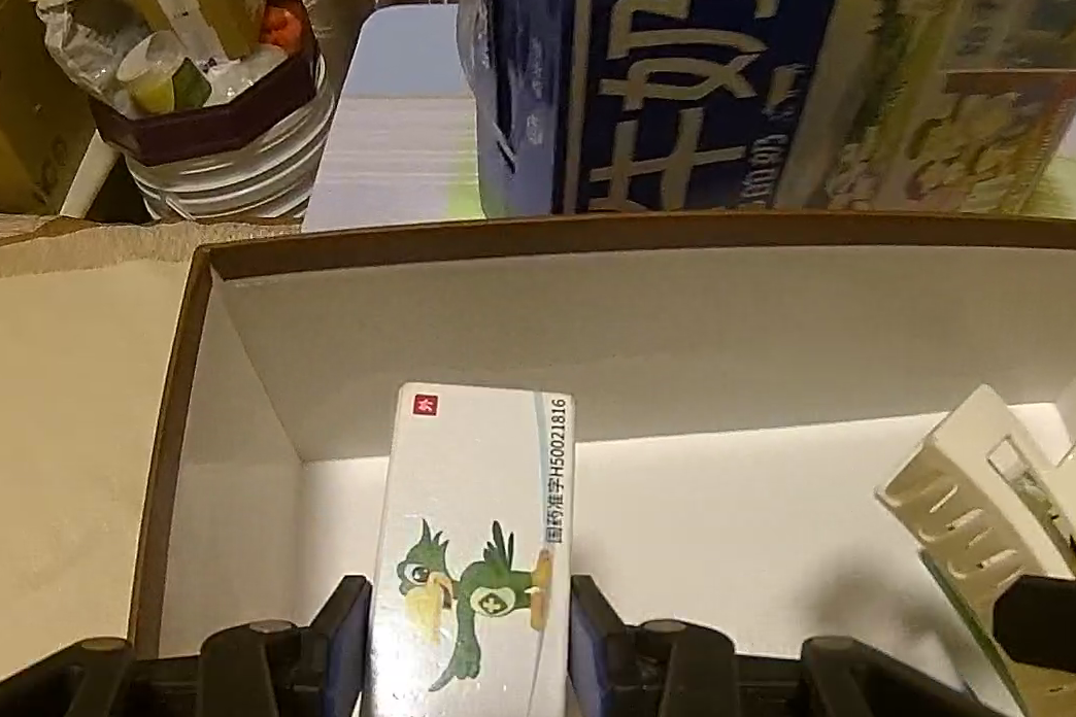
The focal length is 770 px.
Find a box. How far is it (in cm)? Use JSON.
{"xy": [469, 619], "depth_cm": 13.3}
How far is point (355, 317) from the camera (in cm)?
21.1
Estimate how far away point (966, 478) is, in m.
0.133
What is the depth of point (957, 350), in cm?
24.1
